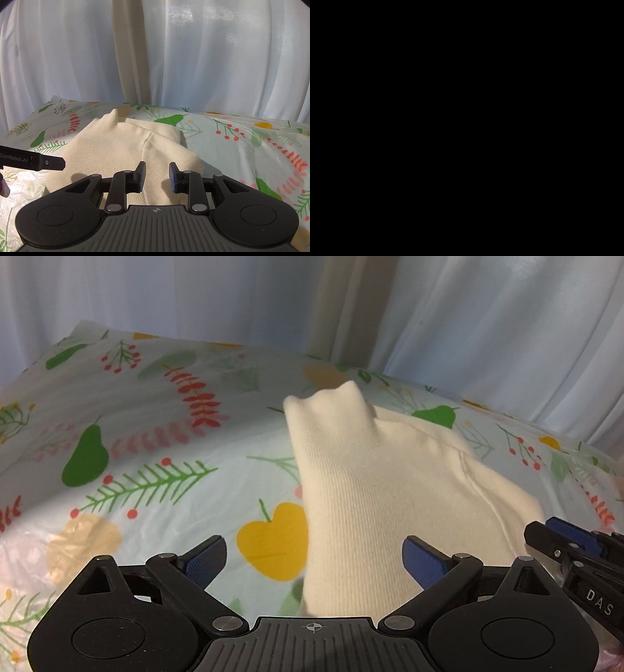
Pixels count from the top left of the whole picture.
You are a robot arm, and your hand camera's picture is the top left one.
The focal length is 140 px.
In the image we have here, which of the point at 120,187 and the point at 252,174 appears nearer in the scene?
the point at 120,187

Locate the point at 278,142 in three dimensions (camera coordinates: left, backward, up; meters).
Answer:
(-0.293, -0.257, -0.027)

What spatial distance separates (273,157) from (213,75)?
0.906 ft

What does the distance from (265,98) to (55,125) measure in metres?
0.692

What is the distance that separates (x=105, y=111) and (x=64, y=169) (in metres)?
0.282

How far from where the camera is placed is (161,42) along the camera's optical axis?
0.353m

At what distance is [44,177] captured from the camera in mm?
228

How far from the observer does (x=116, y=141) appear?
0.842 feet

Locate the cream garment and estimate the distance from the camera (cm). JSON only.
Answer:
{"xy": [120, 147], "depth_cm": 23.9}

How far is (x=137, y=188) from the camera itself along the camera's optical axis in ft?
0.296

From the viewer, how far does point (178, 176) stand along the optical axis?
0.319 ft

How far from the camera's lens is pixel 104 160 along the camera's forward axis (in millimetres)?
210

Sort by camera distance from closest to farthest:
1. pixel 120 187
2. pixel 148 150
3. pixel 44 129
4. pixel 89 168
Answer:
pixel 120 187
pixel 89 168
pixel 148 150
pixel 44 129

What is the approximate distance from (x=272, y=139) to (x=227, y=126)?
0.124 metres

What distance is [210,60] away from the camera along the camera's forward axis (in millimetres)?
350

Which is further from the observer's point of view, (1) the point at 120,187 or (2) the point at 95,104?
(2) the point at 95,104

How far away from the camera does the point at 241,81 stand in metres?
0.353

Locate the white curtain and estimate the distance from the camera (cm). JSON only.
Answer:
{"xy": [213, 58], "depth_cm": 34.3}

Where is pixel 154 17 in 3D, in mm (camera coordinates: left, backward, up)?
(7, -310, 318)
